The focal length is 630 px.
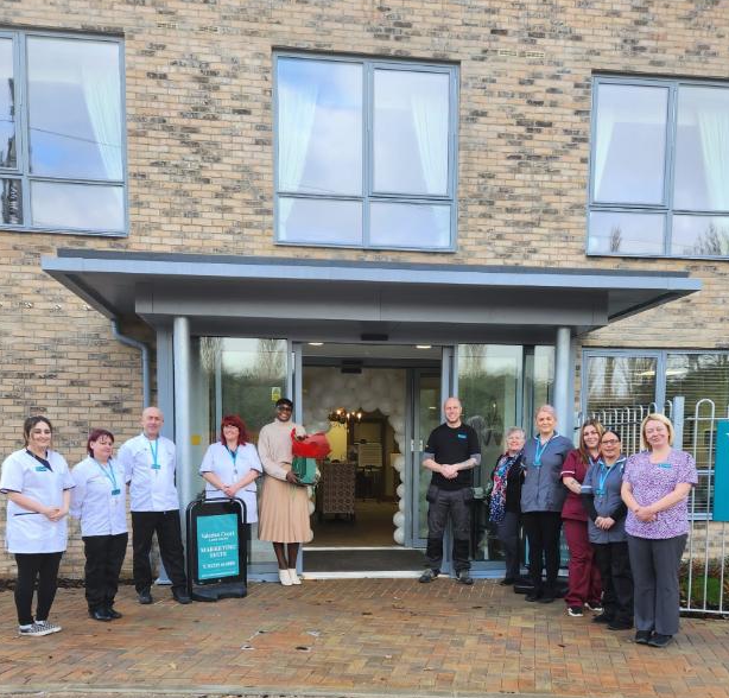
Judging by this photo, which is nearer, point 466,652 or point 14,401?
point 466,652

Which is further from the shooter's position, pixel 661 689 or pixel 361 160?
pixel 361 160

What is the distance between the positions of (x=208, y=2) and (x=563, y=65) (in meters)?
4.25

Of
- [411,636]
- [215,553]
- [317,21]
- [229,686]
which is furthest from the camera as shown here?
[317,21]

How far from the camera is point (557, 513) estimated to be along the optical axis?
5.81 m

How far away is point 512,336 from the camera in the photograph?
686cm

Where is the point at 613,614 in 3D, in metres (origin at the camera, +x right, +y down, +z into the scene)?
(2.12, 2.26, 5.30)

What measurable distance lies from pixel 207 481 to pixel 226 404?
0.89 m

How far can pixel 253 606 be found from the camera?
5.81 metres

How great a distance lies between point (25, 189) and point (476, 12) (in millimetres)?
5619

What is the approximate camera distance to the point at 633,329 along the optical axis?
768cm

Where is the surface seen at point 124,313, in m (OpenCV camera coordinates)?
(-2.63, -0.38, 6.91)

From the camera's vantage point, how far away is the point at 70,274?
5.39 m

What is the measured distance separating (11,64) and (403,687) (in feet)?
24.4

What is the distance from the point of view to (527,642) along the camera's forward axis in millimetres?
4948

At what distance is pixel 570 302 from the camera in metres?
6.33

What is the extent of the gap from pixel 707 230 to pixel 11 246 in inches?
328

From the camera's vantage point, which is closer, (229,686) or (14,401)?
(229,686)

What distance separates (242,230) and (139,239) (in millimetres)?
1154

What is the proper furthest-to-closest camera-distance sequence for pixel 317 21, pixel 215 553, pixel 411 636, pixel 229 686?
pixel 317 21, pixel 215 553, pixel 411 636, pixel 229 686

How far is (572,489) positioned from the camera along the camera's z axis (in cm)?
548

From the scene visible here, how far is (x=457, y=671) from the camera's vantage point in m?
4.43

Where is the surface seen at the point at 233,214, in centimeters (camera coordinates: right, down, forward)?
(-151, -156, 726)
